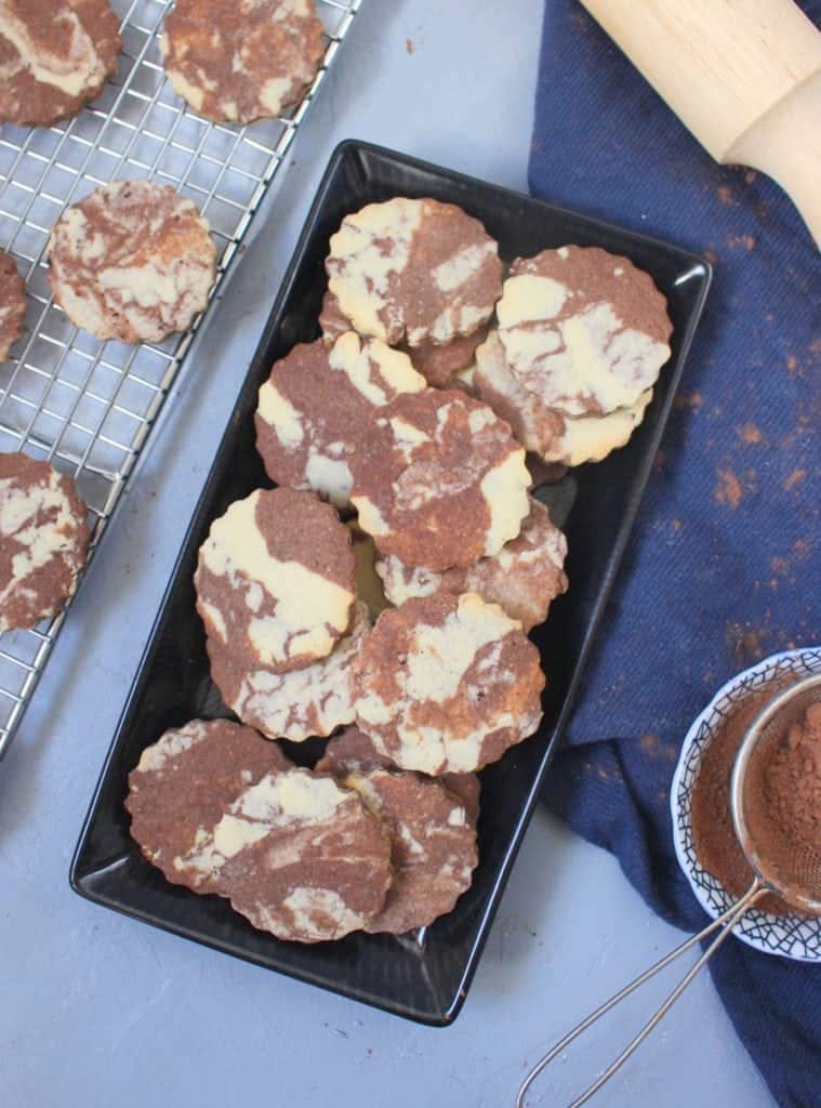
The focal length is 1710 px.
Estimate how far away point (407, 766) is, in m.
0.58
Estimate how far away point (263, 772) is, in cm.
59.3
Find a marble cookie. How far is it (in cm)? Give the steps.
Location: (448, 684)
Opposite edges: (357, 695), (541, 673)
Span in pixels = √((541 − 357)² + (695 − 673)²) = 185 px
True span ≈ 6.2 cm
Depth = focal length × true span ÷ span in pixels = 1710 × 6.2 ÷ 185 = 57.3 cm
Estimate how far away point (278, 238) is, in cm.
63.3
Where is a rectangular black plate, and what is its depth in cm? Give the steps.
Location: (563, 641)
Opposite edges: (270, 966), (530, 201)
Span in pixels = √((530 − 270)² + (966 − 201)²) = 808 px
True span ≈ 27.7 cm
Depth = focal length × true span ÷ span in pixels = 1710 × 27.7 ÷ 808 = 58.6 cm
